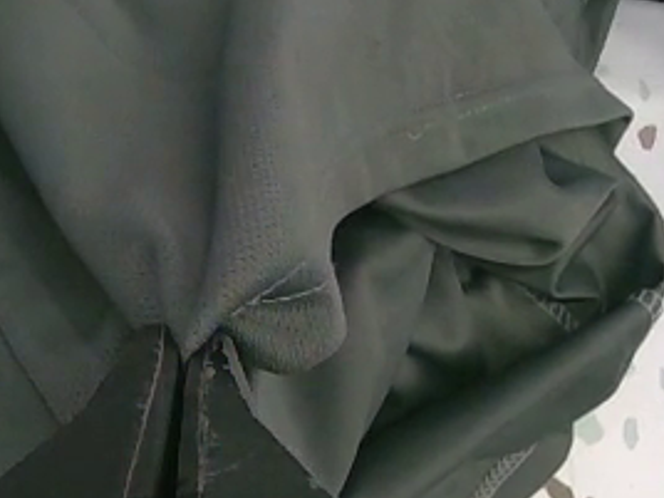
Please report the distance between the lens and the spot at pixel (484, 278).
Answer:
~0.322 m
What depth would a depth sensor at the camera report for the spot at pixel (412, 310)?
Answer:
~0.299 m
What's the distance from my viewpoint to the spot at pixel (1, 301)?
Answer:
~0.231 m
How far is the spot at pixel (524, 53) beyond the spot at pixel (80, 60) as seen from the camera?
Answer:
~0.096 m
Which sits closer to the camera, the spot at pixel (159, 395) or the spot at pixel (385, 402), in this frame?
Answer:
the spot at pixel (159, 395)
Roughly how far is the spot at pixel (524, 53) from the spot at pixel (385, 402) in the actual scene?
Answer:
~0.118 m
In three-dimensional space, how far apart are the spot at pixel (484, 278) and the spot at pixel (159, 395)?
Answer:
~0.219 m
